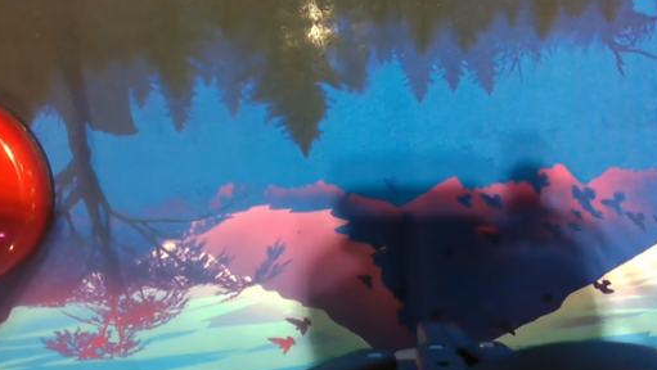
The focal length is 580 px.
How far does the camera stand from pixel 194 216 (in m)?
0.422

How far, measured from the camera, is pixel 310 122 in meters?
0.411

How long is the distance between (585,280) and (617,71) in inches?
6.01

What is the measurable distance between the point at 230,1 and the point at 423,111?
15.1cm

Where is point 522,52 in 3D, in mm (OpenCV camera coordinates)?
(134, -92, 403)

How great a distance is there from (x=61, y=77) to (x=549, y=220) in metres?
0.359

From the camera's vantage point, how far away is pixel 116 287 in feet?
1.414

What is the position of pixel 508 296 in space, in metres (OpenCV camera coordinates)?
(0.135, 0.083, 0.430)

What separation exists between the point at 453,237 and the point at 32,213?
0.295 metres

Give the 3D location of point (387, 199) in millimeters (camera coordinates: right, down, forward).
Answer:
(43, 11, 419)

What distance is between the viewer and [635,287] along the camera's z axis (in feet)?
1.407

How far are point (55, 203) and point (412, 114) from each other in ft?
0.857

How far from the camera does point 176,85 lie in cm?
40.8

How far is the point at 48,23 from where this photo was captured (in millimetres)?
402

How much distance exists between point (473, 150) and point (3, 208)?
12.84 inches

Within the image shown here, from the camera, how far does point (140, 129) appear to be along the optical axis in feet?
1.354

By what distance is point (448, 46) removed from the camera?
40.2 cm

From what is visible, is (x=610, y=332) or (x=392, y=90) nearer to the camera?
(x=392, y=90)

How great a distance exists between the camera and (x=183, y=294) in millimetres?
432
